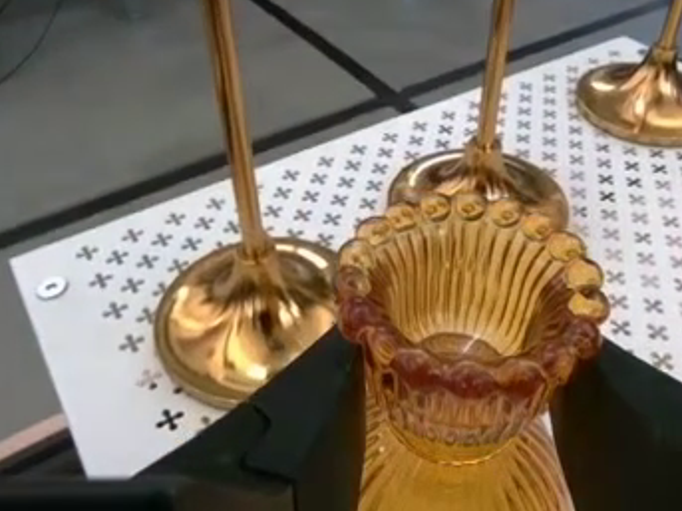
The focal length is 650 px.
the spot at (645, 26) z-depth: 2.64 m.
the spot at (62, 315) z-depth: 0.23 m.
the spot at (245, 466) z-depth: 0.06 m.
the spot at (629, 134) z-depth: 0.27 m.
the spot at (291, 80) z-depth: 2.42 m.
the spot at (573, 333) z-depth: 0.08 m.
